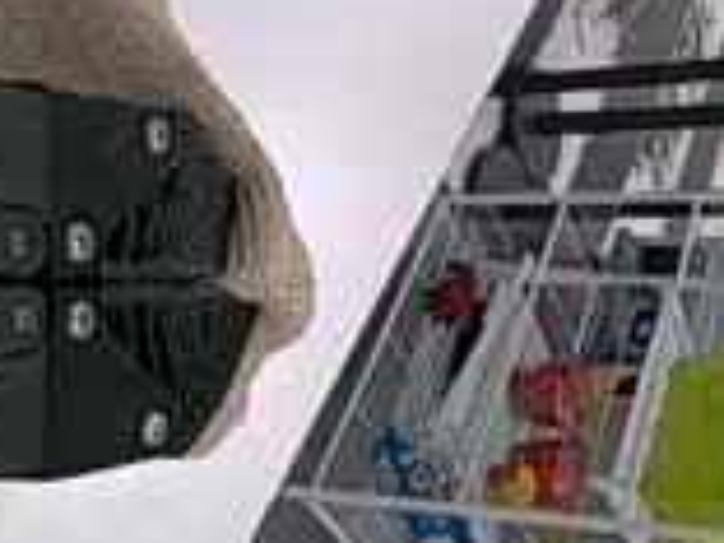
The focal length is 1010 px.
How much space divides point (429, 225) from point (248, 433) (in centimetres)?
159.9

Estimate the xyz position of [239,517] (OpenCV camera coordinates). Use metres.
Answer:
(-0.058, 0.123, 0.530)

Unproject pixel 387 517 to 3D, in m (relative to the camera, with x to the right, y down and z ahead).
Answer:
(0.054, 0.444, 1.857)

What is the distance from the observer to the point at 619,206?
1.961 m

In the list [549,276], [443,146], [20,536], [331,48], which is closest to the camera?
[20,536]

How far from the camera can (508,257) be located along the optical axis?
2373mm

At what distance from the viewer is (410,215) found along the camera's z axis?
66.0 centimetres

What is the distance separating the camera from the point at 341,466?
6.173 feet

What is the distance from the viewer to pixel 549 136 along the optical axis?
2610 millimetres

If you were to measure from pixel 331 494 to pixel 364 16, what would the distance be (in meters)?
1.206

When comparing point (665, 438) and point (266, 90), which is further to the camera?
point (665, 438)

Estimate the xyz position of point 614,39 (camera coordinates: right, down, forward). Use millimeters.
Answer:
(831, -768, 3233)

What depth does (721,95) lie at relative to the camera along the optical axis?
176.64 inches

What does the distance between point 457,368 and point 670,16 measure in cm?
223.0

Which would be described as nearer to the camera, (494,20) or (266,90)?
(266,90)

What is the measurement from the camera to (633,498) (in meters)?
1.902

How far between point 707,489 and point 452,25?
996 mm

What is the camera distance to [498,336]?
7.235ft

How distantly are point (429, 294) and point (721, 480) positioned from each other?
2.494 ft

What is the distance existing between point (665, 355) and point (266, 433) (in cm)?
175.6

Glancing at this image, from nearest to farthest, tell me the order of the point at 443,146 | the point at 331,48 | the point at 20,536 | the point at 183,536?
1. the point at 20,536
2. the point at 183,536
3. the point at 331,48
4. the point at 443,146

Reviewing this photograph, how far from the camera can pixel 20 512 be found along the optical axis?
0.429 meters
